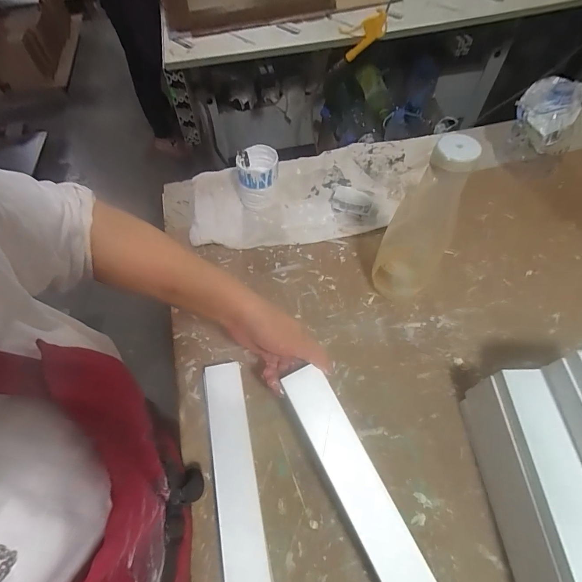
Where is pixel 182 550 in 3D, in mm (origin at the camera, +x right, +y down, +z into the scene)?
(-98, 234, 303)

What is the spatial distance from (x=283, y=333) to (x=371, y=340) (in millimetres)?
188

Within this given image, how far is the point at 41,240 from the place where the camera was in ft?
0.855

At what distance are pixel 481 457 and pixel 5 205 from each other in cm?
49.9

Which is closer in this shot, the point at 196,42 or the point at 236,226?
the point at 236,226

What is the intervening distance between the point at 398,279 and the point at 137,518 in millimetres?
390

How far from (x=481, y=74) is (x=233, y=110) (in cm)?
110.4

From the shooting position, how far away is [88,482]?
0.188 meters

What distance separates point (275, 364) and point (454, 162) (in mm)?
257

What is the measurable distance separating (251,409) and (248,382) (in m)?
0.034

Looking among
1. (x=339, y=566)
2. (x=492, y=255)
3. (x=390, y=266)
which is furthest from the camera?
(x=492, y=255)

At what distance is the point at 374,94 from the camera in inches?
52.74

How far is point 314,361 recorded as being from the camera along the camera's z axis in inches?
13.02

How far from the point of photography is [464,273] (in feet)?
1.763

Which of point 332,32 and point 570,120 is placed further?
point 332,32

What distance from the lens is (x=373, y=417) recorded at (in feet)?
1.392

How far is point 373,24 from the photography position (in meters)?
1.046

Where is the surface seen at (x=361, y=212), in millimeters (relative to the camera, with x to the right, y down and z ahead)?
(116, -131, 597)

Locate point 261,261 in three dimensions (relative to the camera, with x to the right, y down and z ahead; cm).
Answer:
(-4.8, -4.6, 55.1)

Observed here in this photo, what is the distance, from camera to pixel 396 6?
47.17 inches

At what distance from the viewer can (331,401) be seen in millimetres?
325

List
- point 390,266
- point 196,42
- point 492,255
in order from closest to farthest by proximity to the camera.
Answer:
point 390,266, point 492,255, point 196,42

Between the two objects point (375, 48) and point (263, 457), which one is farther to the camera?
point (375, 48)
